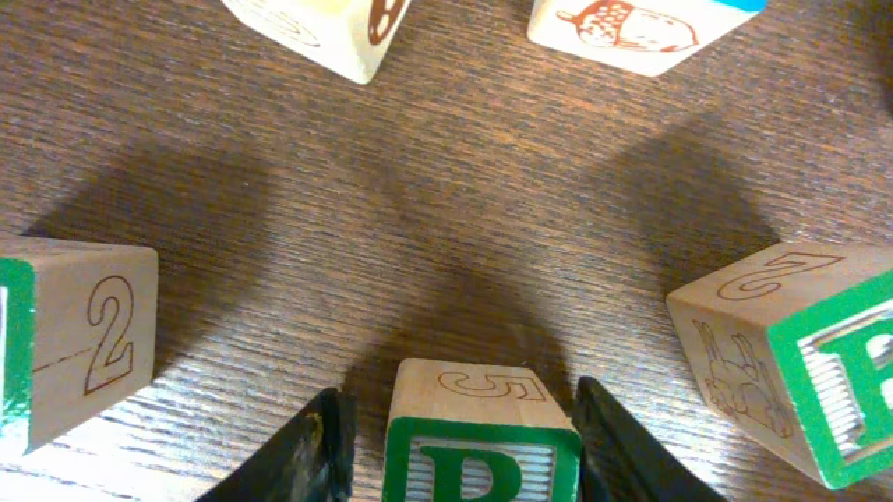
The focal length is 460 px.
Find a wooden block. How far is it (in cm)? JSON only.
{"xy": [783, 321], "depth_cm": 7.0}
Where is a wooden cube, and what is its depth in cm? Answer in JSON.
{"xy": [78, 286], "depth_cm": 7.3}
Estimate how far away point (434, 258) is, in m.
0.098
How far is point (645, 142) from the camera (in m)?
0.098
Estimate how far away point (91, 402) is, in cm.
7.8
